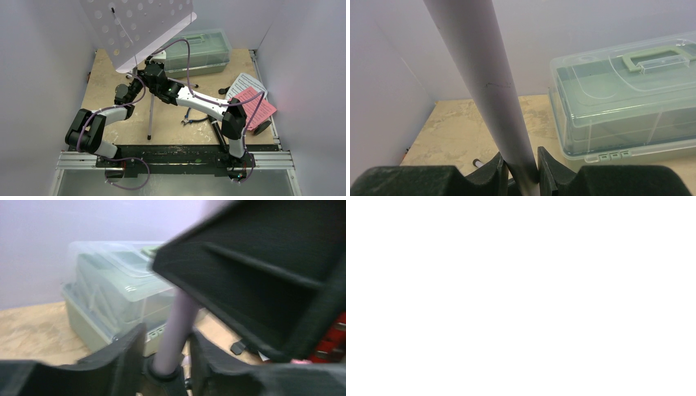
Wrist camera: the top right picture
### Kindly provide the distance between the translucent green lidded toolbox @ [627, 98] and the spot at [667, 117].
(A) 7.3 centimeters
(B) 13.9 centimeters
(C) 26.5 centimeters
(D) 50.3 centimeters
A

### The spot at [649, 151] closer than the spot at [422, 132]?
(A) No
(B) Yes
B

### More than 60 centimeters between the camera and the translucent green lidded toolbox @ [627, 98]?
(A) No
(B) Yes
A

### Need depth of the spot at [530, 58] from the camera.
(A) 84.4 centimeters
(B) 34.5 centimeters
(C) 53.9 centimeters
C

